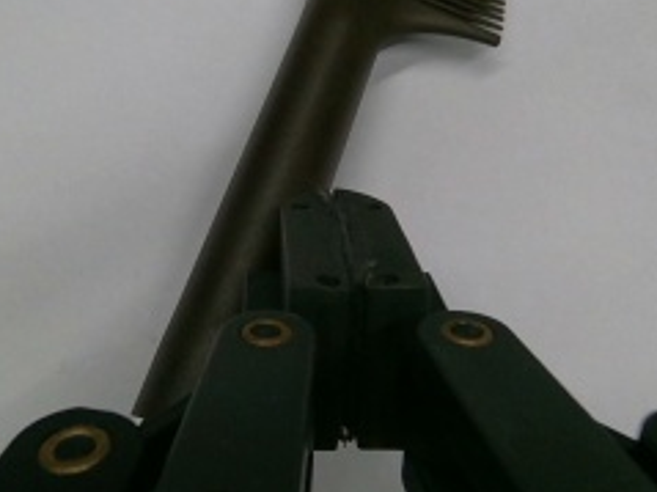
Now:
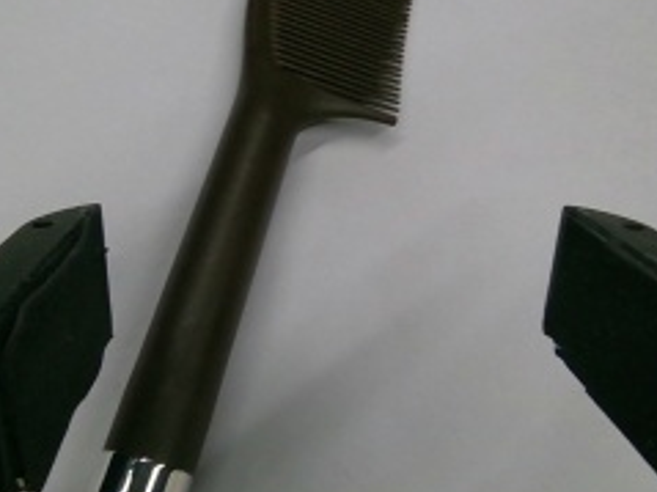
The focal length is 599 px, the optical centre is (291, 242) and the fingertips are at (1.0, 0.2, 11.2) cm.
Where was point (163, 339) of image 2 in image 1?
[209, 285]
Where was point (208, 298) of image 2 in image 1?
[264, 238]
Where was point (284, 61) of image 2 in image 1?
out of view
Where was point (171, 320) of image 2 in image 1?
[220, 263]
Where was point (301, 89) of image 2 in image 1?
out of view
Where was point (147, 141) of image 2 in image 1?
[198, 55]
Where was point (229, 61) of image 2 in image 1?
out of view
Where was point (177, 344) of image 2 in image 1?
[226, 293]
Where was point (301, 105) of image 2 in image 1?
[386, 15]
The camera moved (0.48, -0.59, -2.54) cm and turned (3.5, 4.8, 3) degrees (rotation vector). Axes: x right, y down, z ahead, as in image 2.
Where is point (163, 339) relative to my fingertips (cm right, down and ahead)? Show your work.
Match in image 1: (209, 285)
Lens distortion: small
Corrected for the turn = (209, 285) rotated by (-3.5, -4.8, -3) degrees = (160, 329)
Shift in y = 329 − 339 = -10 px
Pixels from centre = 329 − 242 = 87 px
Depth = (focal length × move down − pixels from centre × move ahead) / shift = (599 × (-0.59) − 87 × (-2.54)) / (-10) = (-353.41 − (-220.98)) / (-10) = -132.43 / (-10) = 13.2 cm
Right of the camera = (x − centre x) × depth / focal length = (163 − 291) × 13.2 / 599 = -2.8 cm
Down from the camera = (y − centre y) × depth / focal length = (339 − 242) × 13.2 / 599 = 2.1 cm
From the fingertips = (right, down, depth) − fingertips = (-2.8, 2.1, 13.2) − (1.0, 0.2, 11.2) = (-3.8, 1.9, 2.0) cm
Would the fingertips close on that exact spot? no
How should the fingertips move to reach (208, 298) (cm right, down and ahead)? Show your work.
Match in image 1: (264, 238)
Lens distortion: small
Corrected for the turn = (264, 238) rotated by (-3.5, -4.8, -3) degrees = (214, 277)
Shift in y = 277 − 298 = -21 px
Pixels from centre = 277 − 242 = 35 px
Depth = (focal length × move down − pixels from centre × move ahead) / shift = (599 × (-0.59) − 35 × (-2.54)) / (-21) = (-353.41 − (-88.9)) / (-21) = -264.51 / (-21) = 12.6 cm
Right of the camera = (x − centre x) × depth / focal length = (208 − 291) × 12.6 / 599 = -1.7 cm
Down from the camera = (y − centre y) × depth / focal length = (298 − 242) × 12.6 / 599 = 1.2 cm
From the fingertips = (right, down, depth) − fingertips = (-1.7, 1.2, 12.6) − (1.0, 0.2, 11.2) = (-2.7, 1.0, 1.4) cm
Would the fingertips close on that exact spot? maybe
